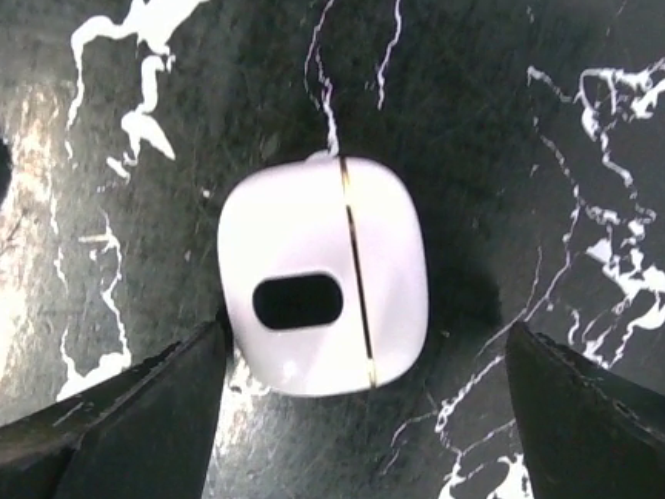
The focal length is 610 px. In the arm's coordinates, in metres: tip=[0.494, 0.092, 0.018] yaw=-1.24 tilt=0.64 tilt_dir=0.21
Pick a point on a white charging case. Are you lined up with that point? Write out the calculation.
White charging case: at (324, 276)
Where the gripper would land, going straight down: (362, 331)
Offset right in the image ~ -0.009 m
Offset up in the image ~ 0.019 m
Image right, in the arm's axes = (cos(yaw), sin(yaw)) = (cos(-1.24), sin(-1.24)) = (0.325, -0.946)
Image up, in the arm's axes = (-sin(yaw), cos(yaw)) = (0.946, 0.325)
Move = offset right * image right + offset up * image up = -0.009 * (0.325, -0.946) + 0.019 * (0.946, 0.325) = (0.015, 0.015) m
Goal = tip + move = (0.494, 0.092) + (0.015, 0.015) = (0.509, 0.107) m
Distance to move = sqrt(0.015**2 + 0.015**2) = 0.021 m
Lined up (within 0.02 m)? 0.021 >= 0.02, so no
